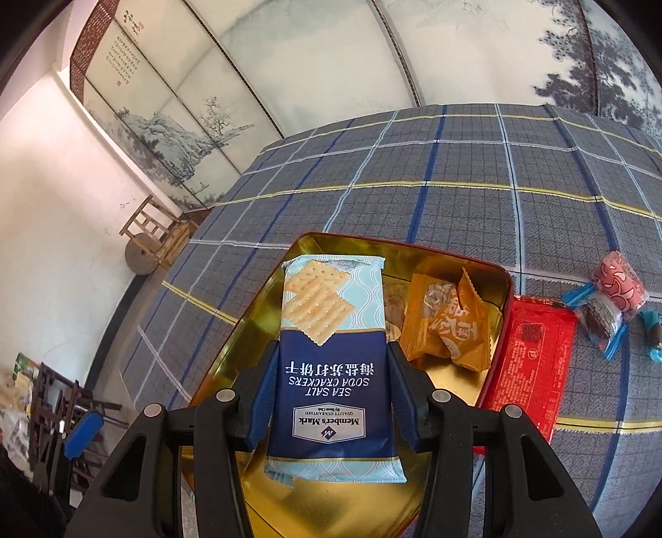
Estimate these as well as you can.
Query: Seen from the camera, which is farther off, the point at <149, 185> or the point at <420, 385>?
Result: the point at <149, 185>
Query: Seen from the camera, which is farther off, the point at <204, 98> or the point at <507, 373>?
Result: the point at <204, 98>
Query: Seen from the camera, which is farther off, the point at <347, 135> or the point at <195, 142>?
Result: the point at <195, 142>
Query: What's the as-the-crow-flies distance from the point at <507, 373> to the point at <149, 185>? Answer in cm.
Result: approx. 321.7 cm
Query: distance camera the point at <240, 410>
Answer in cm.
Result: approx. 7.0 cm
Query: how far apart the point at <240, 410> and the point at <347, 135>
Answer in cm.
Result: approx. 50.4 cm
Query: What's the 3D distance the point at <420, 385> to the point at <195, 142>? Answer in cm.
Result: approx. 144.4 cm
